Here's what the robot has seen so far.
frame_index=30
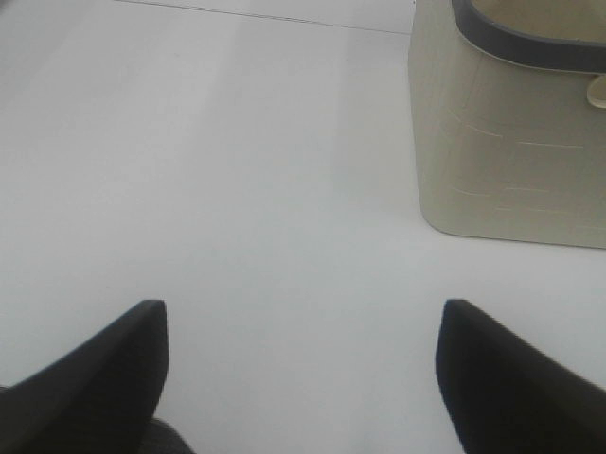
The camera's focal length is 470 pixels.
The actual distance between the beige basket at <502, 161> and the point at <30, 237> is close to 404 mm.
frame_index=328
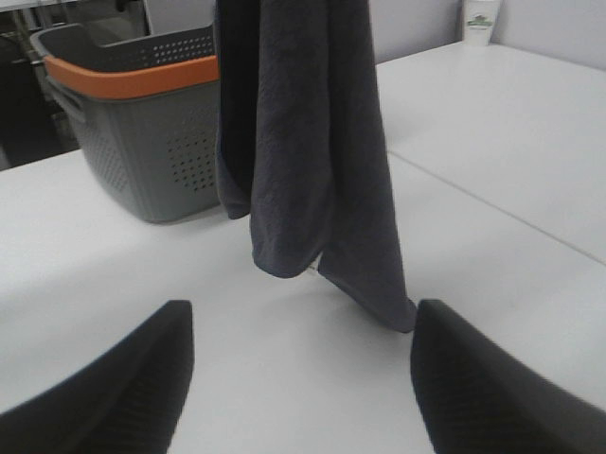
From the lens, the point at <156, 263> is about 438 mm away.
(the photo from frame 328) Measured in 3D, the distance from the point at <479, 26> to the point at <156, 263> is 825 mm.
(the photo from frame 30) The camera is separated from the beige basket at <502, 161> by 362 mm.
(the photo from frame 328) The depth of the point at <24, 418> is 68 mm.
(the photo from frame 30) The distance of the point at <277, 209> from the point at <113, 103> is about 250 mm.
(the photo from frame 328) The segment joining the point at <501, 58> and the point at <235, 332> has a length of 669 mm.
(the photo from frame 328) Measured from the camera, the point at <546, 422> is 68 mm away.
